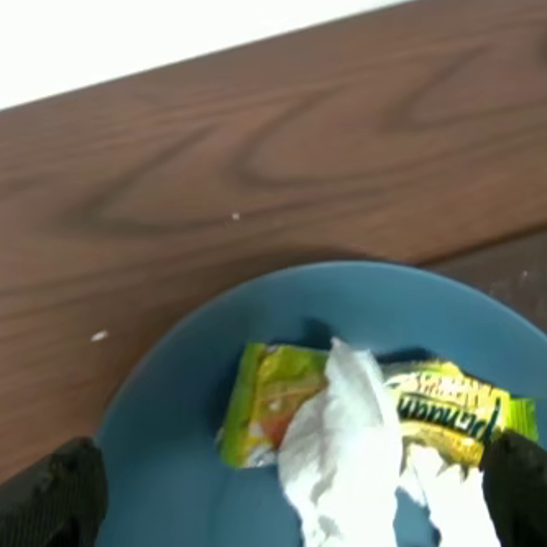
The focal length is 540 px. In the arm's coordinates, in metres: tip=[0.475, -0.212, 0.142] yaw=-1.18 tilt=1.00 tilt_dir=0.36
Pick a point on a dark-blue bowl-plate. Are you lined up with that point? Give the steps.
Dark-blue bowl-plate: pixel (201, 516)
Going straight down, the gripper lands at: (273, 537)
Error right in the image ≈ -0.028 m
Error up in the image ≈ 0.006 m
Image right, in the arm's axes = (cos(yaw), sin(yaw)) = (cos(-1.18), sin(-1.18)) = (0.381, -0.925)
Image up, in the arm's axes = (-sin(yaw), cos(yaw)) = (0.925, 0.381)
Move = error right × image right + error up × image up = -0.028 × (0.381, -0.925) + 0.006 × (0.925, 0.381) = (-0.005, 0.028) m
Target = tip + move = (0.475, -0.212) + (-0.005, 0.028) = (0.470, -0.184) m
Length of the move = √((-0.005)² + 0.028²) = 0.028 m
Lined up (within 0.02 m)? 0.028 ≥ 0.02, so no
